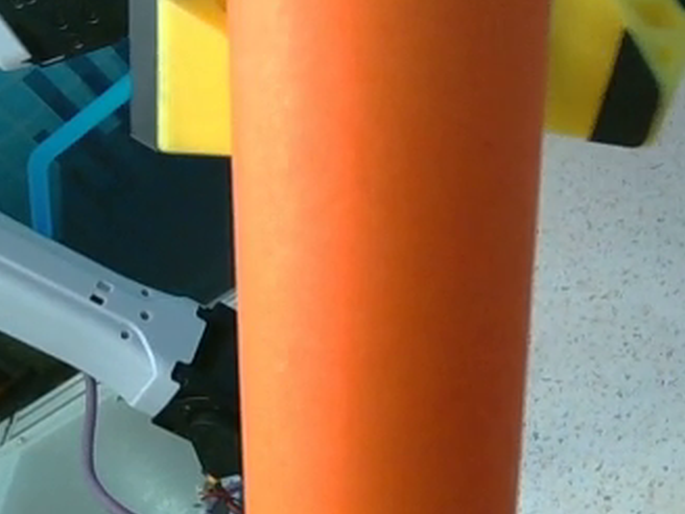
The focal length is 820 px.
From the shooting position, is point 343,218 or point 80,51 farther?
point 80,51

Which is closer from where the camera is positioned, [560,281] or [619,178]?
[560,281]

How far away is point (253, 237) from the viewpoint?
0.05m

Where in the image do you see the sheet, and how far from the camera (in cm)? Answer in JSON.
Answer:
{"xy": [387, 205], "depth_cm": 4.3}

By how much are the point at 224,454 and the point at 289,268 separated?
487 mm

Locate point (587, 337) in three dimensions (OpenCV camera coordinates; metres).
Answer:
(0.161, 0.053, 0.530)

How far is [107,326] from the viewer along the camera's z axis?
0.48 m

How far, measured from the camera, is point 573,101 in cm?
20.8

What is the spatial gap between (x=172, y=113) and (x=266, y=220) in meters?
0.14

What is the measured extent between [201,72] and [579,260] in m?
0.46

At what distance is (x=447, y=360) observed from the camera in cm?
4.5

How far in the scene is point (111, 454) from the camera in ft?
2.66

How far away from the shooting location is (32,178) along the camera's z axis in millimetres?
803

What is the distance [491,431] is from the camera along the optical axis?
1.85 inches

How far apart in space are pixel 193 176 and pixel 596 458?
49.4cm

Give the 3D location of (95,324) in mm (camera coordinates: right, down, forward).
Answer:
(-143, 40, 475)

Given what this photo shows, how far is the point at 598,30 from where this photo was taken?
197mm

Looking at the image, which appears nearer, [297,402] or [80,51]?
[297,402]
